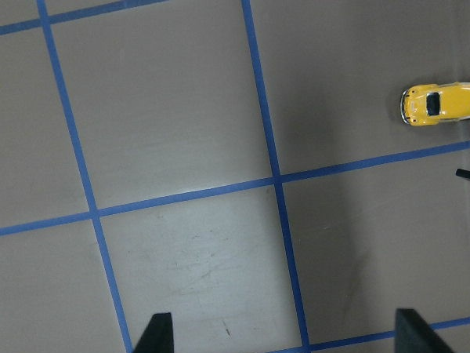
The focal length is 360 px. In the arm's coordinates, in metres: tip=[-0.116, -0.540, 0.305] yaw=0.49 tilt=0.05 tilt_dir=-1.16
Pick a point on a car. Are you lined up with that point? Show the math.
Car: at (432, 103)
Going straight down, the gripper lands at: (263, 197)
Gap right in the picture ≈ 0.194 m
Gap up in the picture ≈ 0.114 m
Picture right, in the arm's axes = (cos(yaw), sin(yaw)) = (cos(0.49), sin(0.49)) = (0.882, 0.471)
Picture up, in the arm's axes = (-sin(yaw), cos(yaw)) = (-0.471, 0.882)
Move = gap right × picture right + gap up × picture up = 0.194 × (0.882, 0.471) + 0.114 × (-0.471, 0.882) = (0.117, 0.192) m
Goal = tip + move = (-0.116, -0.540) + (0.117, 0.192) = (0.001, -0.348) m
Distance to move = √(0.117² + 0.192²) = 0.225 m
Lined up (within 0.02 m)? 0.225 ≥ 0.02, so no
